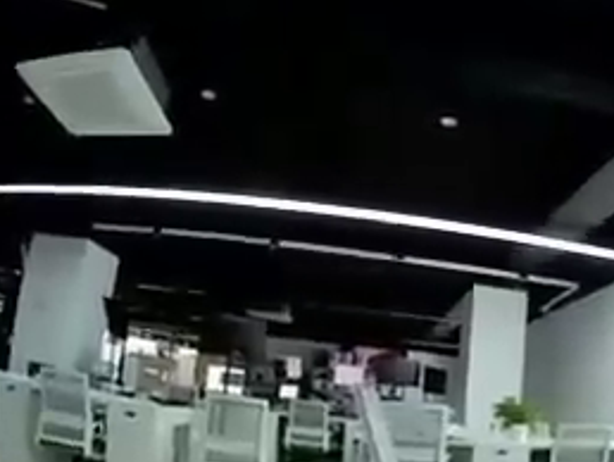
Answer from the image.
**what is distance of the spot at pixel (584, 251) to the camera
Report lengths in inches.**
163.9 inches

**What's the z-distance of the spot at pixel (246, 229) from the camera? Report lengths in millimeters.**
5777 millimeters

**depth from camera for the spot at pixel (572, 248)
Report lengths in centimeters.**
419.7 centimeters

